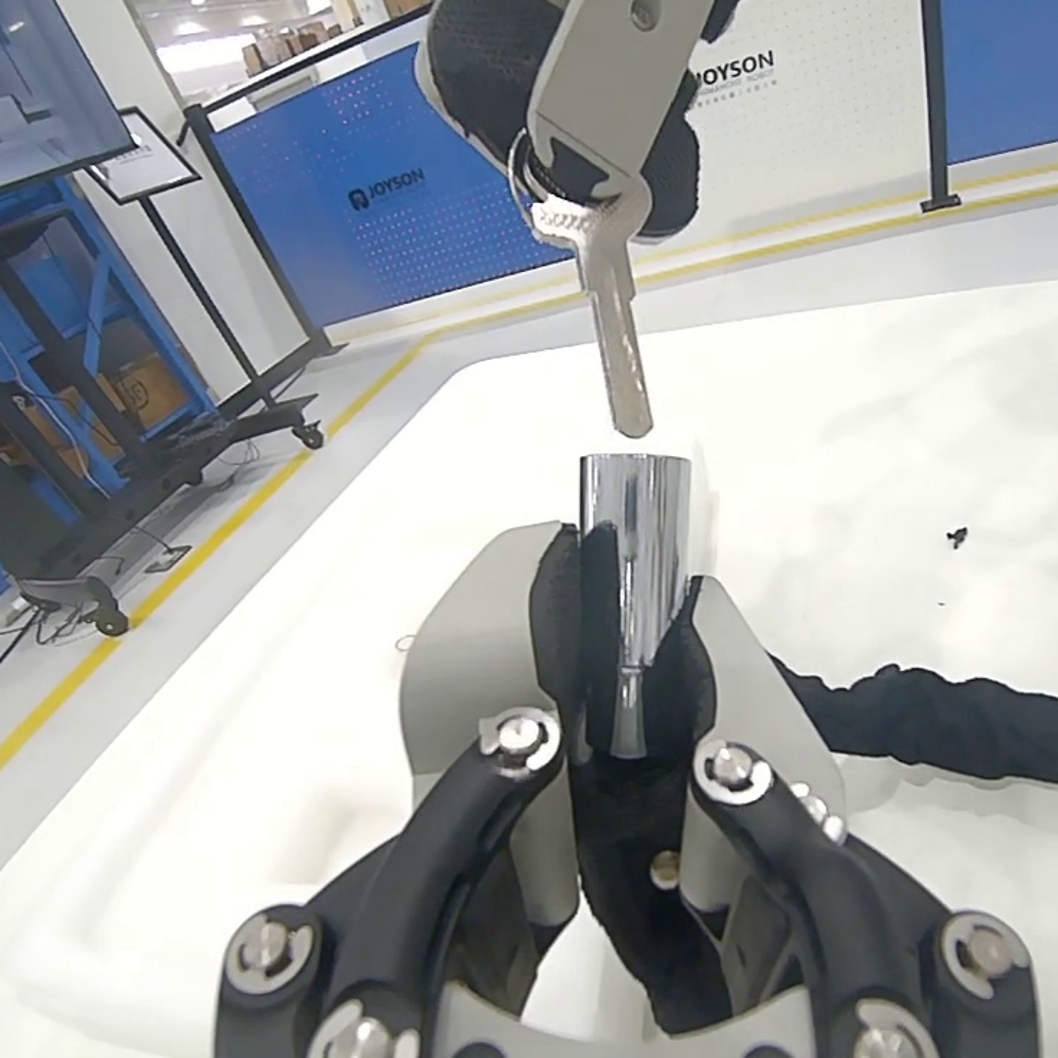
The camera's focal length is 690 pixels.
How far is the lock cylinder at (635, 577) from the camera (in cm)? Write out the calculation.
Real span ~ 5.1 cm
Edge pixels: (635, 452), (635, 749)
Apparent span = 749 - 452 = 297 px
Depth = focal length * real span / apparent span = 690 * 5.1 / 297 = 11.8 cm
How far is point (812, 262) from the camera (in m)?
2.467
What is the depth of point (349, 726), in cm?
27.1
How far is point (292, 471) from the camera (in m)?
2.331
